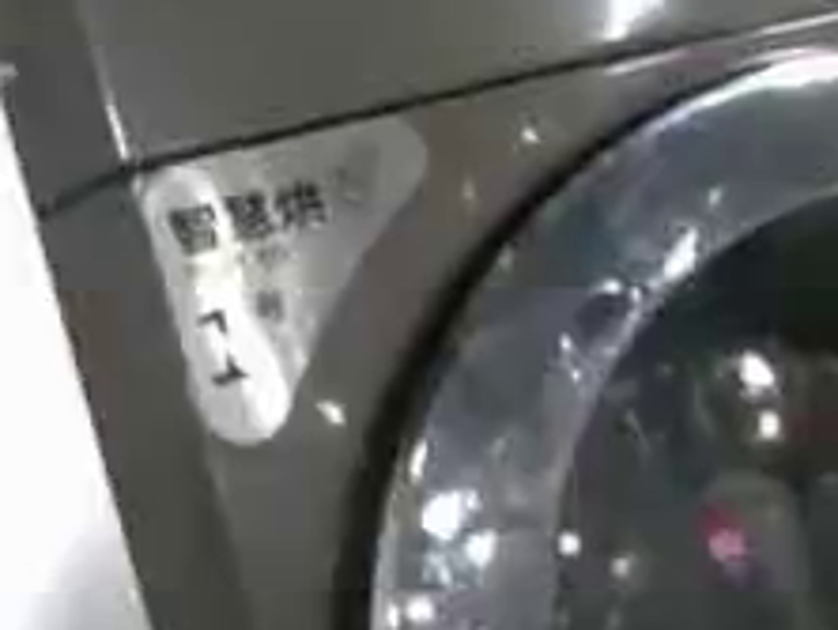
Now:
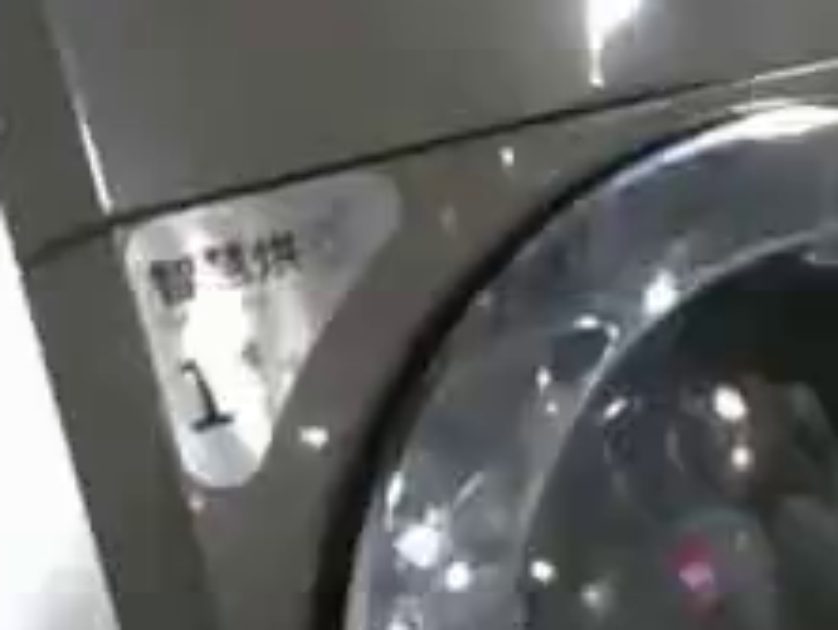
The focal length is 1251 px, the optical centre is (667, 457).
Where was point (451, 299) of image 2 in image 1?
[474, 255]
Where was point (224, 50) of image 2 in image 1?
out of view
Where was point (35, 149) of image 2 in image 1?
[51, 96]
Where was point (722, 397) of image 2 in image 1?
[750, 363]
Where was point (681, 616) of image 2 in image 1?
[712, 588]
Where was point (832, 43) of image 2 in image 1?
out of view
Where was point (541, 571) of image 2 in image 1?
[568, 543]
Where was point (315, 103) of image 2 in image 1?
[336, 50]
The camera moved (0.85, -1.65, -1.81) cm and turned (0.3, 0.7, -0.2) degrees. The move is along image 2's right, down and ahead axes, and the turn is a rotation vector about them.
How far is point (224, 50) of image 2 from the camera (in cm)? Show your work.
In image 1: out of view, so can't triangulate
Depth by eye ≈ 56.2 cm
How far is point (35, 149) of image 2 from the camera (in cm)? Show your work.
In image 1: (51, 96)
Lens distortion: small
With the camera's turn undone = (51, 96) rotated by (-0.3, -0.7, 0.2) degrees = (34, 99)
Disparity in y = 99 - 149 = -50 px
Pixels from centre = 99 - 457 = -358 px
Depth = (focal length * move down - pixels from centre * move ahead) / disparity = (1251 * (-1.65) - (-358) * (-1.81)) / (-50) = (-2064.15 - 647.98) / (-50) = -2712.13 / (-50) = 54.2 cm
